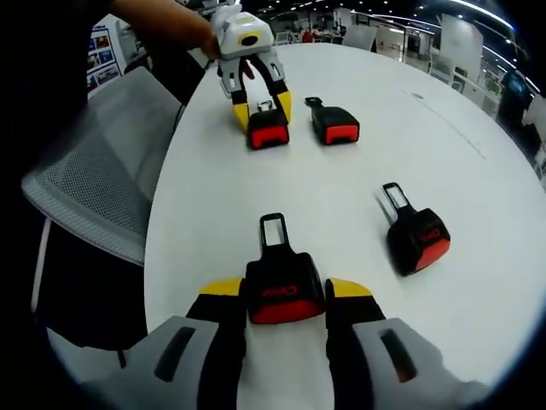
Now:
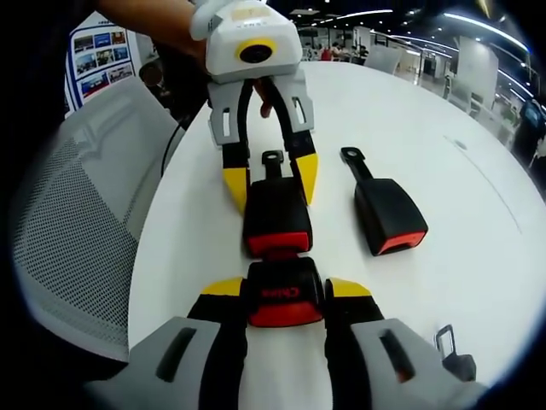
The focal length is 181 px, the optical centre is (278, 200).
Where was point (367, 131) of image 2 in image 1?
[329, 89]
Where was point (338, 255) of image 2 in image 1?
[302, 147]
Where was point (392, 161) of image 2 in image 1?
[346, 104]
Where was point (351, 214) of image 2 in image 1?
[311, 129]
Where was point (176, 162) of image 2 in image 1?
[185, 123]
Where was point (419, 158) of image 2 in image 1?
[371, 102]
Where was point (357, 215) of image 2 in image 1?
[315, 129]
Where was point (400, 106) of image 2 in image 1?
[366, 73]
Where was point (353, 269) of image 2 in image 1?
[312, 153]
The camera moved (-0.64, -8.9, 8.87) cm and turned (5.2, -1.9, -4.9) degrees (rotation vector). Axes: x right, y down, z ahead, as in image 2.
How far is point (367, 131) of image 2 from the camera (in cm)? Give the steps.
Same point in image 1: (329, 89)
Lens distortion: too large to triangulate
Depth ~ 27.2 cm
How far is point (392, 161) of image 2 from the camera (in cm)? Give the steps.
Same point in image 1: (346, 104)
Lens distortion: too large to triangulate
Depth ~ 21.3 cm
